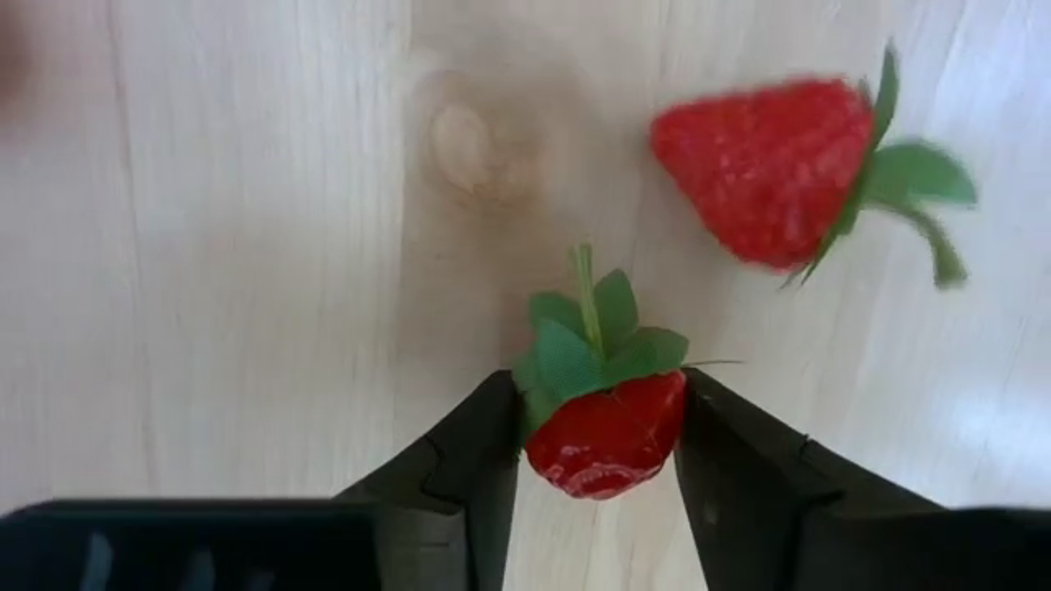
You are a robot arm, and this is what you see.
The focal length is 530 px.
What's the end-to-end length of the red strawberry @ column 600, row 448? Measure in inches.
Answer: 1.0 in
